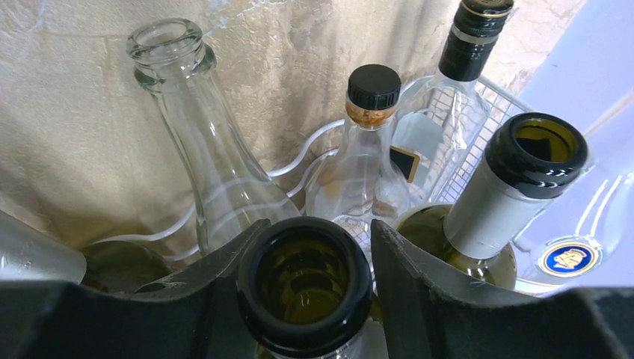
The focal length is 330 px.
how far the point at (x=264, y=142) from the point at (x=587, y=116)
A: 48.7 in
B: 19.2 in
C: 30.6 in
B
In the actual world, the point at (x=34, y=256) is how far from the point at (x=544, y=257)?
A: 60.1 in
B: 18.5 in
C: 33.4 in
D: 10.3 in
D
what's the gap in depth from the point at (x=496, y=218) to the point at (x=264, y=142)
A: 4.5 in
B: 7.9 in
A
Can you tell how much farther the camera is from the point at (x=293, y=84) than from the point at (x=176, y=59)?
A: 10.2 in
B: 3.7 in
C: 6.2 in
B
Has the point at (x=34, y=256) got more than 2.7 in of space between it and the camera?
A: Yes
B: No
A
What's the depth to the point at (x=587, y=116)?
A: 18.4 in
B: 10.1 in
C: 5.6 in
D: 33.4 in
A
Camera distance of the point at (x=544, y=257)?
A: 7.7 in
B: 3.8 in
A
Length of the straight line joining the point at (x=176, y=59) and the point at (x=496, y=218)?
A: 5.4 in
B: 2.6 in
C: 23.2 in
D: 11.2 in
A
